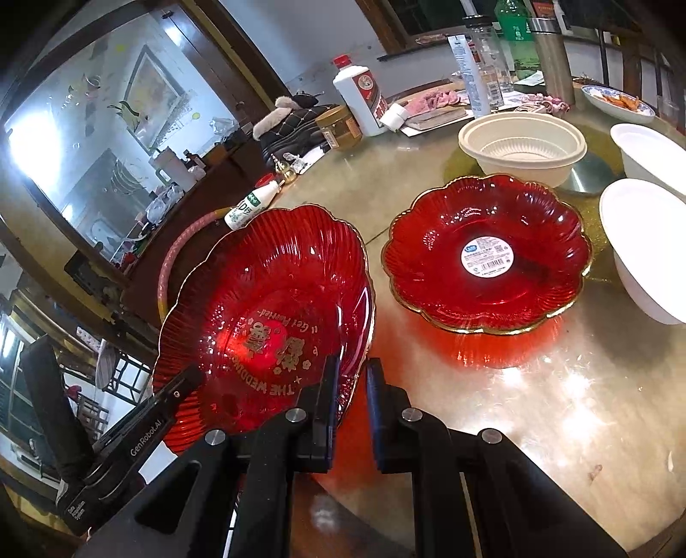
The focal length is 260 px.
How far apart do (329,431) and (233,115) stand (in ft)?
6.276

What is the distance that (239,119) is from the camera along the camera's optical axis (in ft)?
4.383

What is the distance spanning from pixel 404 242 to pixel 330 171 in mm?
360

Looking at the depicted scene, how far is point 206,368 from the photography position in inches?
8.04

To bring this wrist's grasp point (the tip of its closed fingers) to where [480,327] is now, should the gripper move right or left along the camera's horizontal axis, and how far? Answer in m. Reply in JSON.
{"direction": "right", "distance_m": 0.073}

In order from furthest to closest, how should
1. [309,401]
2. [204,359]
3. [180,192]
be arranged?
[180,192], [204,359], [309,401]

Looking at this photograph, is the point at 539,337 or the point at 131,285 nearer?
the point at 539,337

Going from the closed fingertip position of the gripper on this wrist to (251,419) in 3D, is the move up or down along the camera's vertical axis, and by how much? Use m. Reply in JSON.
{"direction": "down", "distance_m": 0.055}

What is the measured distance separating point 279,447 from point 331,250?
139 millimetres

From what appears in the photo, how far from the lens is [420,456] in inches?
2.39

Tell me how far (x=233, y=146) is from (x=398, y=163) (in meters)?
1.220

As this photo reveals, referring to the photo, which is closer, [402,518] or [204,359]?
[402,518]

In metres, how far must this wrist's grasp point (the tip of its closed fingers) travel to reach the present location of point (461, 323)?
0.070

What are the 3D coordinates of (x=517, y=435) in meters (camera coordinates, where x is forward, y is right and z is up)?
(0.137, 0.116, -0.097)

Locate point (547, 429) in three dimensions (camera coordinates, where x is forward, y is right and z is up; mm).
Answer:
(127, 137, -93)

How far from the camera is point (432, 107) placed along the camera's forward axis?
0.411 meters

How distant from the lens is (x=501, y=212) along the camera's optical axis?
0.643 feet

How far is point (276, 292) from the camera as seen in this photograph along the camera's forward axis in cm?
21.7

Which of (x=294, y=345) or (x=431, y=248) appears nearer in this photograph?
(x=294, y=345)

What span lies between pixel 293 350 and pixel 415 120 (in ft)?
1.485

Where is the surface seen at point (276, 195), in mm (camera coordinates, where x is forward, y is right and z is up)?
(566, -170, 230)

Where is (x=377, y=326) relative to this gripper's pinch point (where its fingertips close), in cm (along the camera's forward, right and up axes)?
(11.6, 2.5, 0.8)

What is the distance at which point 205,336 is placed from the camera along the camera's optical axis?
21.6cm

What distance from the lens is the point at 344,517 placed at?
153 millimetres

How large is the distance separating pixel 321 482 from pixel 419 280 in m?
0.183

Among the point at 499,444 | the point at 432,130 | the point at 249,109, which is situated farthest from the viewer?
the point at 249,109

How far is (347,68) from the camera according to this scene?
36.9cm
